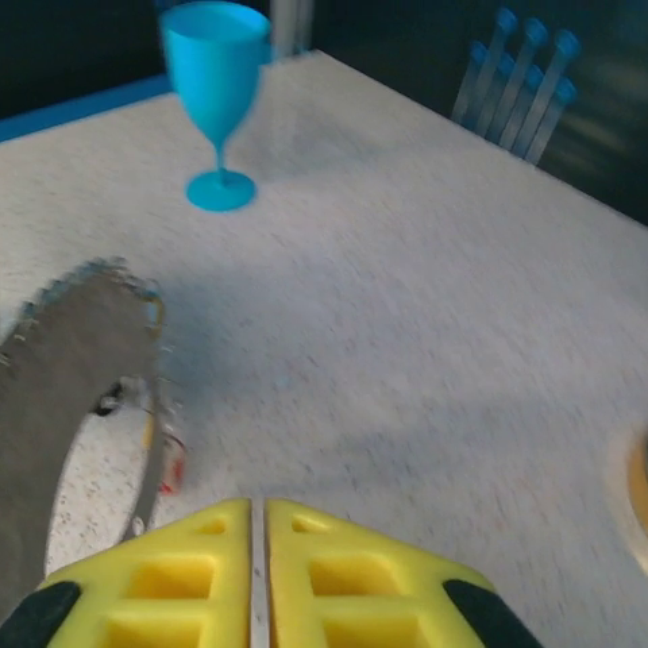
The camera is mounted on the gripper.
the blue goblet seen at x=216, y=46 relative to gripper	29 mm left, then 89 mm up, then 389 mm forward.
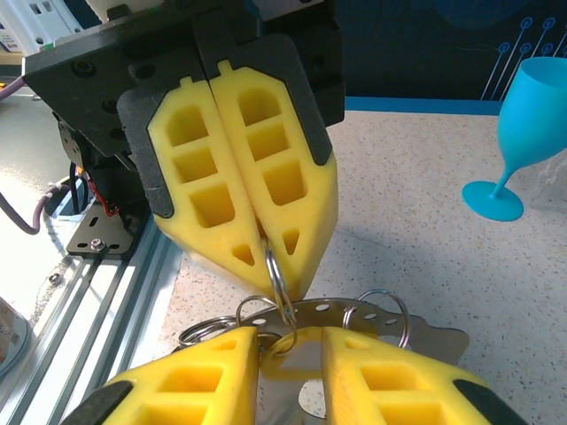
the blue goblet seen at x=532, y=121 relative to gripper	237 mm right, then 7 mm up, then 271 mm forward.
